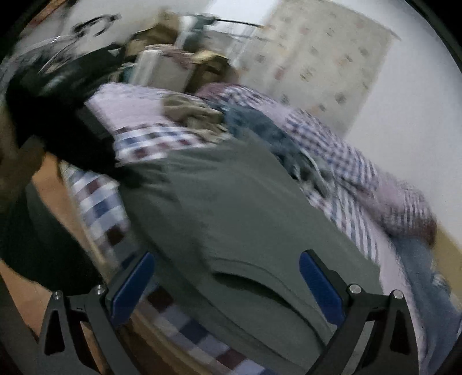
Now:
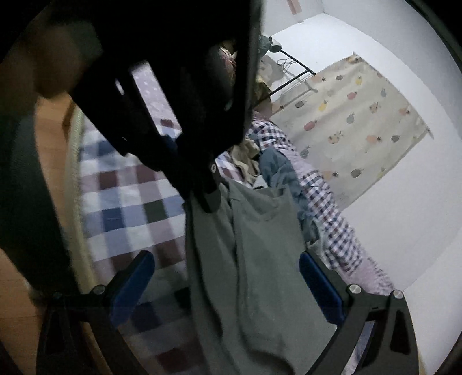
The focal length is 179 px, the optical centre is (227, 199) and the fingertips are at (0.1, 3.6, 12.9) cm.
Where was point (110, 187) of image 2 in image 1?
[96, 189]
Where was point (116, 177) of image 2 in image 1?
[98, 182]
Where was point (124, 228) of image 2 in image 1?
[109, 210]
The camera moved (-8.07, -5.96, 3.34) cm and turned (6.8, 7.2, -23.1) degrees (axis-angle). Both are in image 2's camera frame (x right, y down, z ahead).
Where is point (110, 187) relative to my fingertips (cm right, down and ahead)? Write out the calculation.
Match in image 1: (96, 189)
Lens distortion: too large to triangulate
Depth ≈ 16.1 cm
Right of the camera ≈ -12.6 cm
Down from the camera ≈ -1.4 cm
From the fingertips = (right, down, depth) - fingertips = (-12.6, -1.4, 16.1) - (0.1, 3.6, 12.9) = (-12.7, -5.0, 3.2) cm
Between the fingers? no
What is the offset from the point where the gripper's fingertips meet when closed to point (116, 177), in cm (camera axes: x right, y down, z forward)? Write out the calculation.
Match in image 1: (98, 182)
Lens distortion: too large to triangulate
Depth ≈ 16.9 cm
Right of the camera ≈ -12.3 cm
Down from the camera ≈ -2.4 cm
From the fingertips = (right, down, depth) - fingertips = (-12.3, -2.4, 16.9) - (0.1, 3.6, 12.9) = (-12.4, -6.0, 4.0) cm
Between the fingers? no
